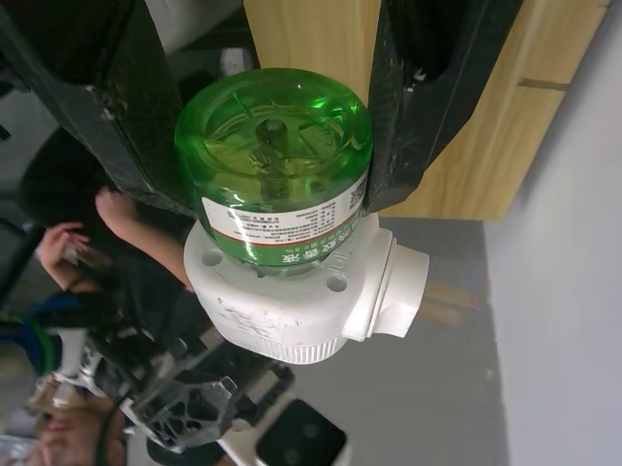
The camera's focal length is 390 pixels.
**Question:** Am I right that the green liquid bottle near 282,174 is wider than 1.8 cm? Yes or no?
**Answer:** Yes.

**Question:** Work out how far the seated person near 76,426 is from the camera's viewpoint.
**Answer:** About 90 cm.

